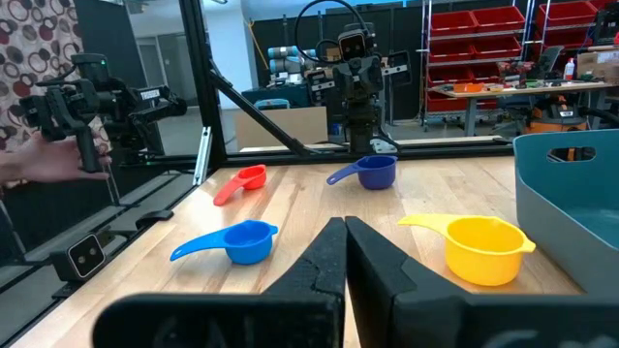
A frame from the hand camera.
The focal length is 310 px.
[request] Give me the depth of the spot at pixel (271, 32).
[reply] Maybe 11.6 ft.
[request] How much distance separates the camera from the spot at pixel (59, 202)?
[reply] Looks like 6.9 ft.
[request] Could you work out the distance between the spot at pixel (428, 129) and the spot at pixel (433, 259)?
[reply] roughly 13.9 ft
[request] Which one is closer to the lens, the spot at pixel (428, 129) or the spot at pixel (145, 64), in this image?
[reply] The nearer one is the spot at pixel (145, 64).
